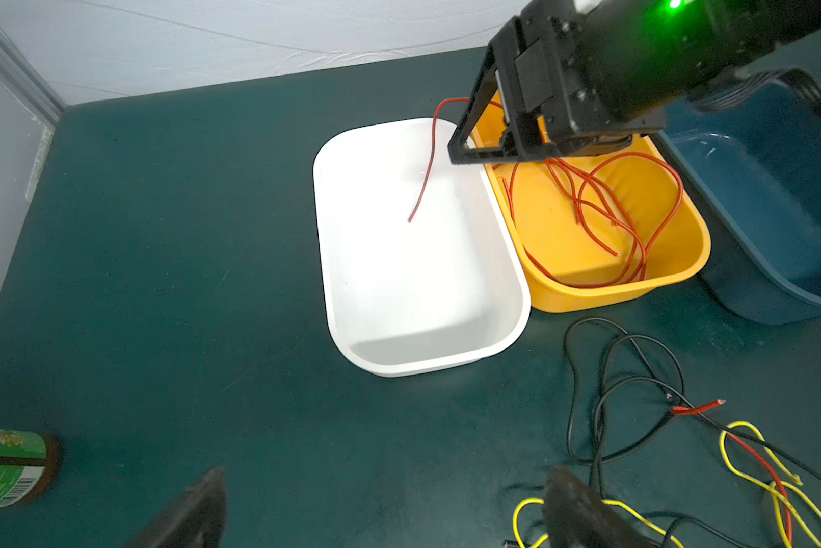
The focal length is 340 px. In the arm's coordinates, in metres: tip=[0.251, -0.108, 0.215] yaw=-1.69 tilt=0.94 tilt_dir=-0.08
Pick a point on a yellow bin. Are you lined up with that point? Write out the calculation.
Yellow bin: pixel (546, 228)
Where the gripper would land if it went straight down: (390, 486)
Offset right in the picture ≈ 0.174 m
Offset up in the picture ≈ 0.232 m
Picture right, in the arm's axes = (cos(yaw), sin(yaw)) = (cos(-1.69), sin(-1.69)) = (-0.119, -0.993)
Picture up, in the arm's axes = (-sin(yaw), cos(yaw)) = (0.993, -0.119)
Move = offset right × picture right + offset up × picture up = 0.174 × (-0.119, -0.993) + 0.232 × (0.993, -0.119) = (0.210, -0.200) m
Target = tip + move = (0.251, -0.108) + (0.210, -0.200) = (0.461, -0.308) m
Length of the move = √(0.210² + (-0.200)²) = 0.290 m
Lined up (within 0.02 m)? 0.290 ≥ 0.02, so no
